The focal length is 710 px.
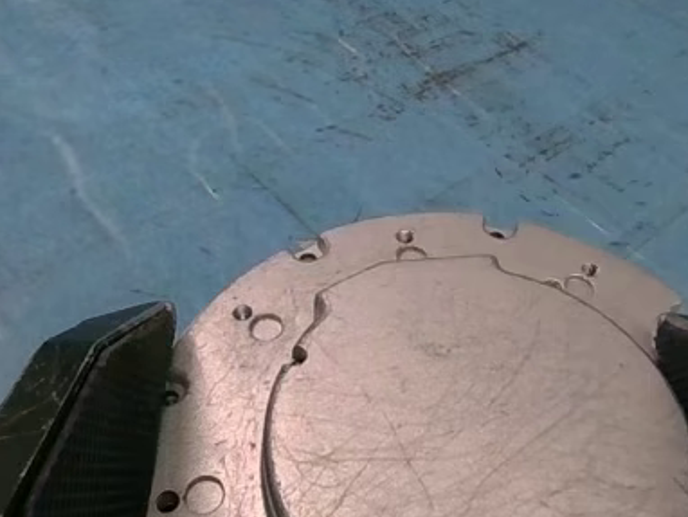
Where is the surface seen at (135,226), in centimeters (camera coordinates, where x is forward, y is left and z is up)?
(17.5, 5.1, 0.8)

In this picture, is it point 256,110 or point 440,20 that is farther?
point 440,20

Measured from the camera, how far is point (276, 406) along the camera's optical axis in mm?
88

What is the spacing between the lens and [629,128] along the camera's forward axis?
22.1 cm

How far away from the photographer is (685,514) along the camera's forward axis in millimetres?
80

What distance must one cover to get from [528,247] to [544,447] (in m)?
0.041

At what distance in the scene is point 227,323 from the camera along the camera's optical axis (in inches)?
4.12

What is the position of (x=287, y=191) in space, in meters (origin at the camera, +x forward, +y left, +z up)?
(0.188, 0.015, 0.017)

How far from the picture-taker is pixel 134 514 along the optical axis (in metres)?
0.082

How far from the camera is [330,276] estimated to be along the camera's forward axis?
0.360 feet

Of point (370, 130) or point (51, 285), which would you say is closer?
point (51, 285)

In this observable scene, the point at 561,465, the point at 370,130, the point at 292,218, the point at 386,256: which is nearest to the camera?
the point at 561,465

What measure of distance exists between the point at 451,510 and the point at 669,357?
3.9cm

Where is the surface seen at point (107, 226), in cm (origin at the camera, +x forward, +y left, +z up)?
(17.4, 5.8, 0.8)

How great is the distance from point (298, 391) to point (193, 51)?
6.58 inches

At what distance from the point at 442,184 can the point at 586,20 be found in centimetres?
11.7

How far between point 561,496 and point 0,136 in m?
0.173

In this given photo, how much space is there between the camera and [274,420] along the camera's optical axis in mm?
87

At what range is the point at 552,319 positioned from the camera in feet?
0.323

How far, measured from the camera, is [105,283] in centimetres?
16.2

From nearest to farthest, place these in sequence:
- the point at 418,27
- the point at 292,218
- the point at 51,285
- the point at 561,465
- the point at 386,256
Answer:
the point at 561,465 < the point at 386,256 < the point at 51,285 < the point at 292,218 < the point at 418,27

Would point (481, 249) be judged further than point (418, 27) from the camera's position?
No

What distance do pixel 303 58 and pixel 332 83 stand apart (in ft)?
0.052
